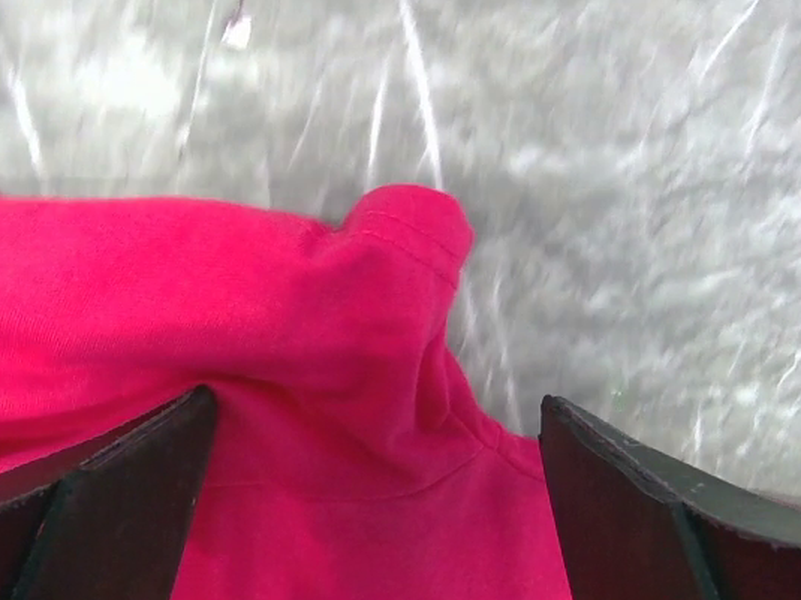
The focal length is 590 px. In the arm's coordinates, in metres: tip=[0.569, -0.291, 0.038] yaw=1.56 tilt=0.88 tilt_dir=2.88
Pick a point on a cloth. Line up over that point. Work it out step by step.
Cloth: at (375, 549)
Going straight down, the gripper lands at: (371, 403)
Offset right in the picture ≈ 0.003 m
Offset up in the picture ≈ -0.042 m
Picture right, in the arm's axes = (cos(yaw), sin(yaw)) = (cos(1.56), sin(1.56)) = (0.011, 1.000)
Picture up, in the arm's axes = (-sin(yaw), cos(yaw)) = (-1.000, 0.011)
Move = offset right * picture right + offset up * picture up = 0.003 * (0.011, 1.000) + (-0.042) * (-1.000, 0.011) = (0.042, 0.003) m
Target = tip + move = (0.569, -0.291) + (0.042, 0.003) = (0.611, -0.288) m
Length of the move = sqrt(0.042^2 + 0.003^2) = 0.042 m
Lined up before the move (within 0.02 m)? 0.042 >= 0.02, so no
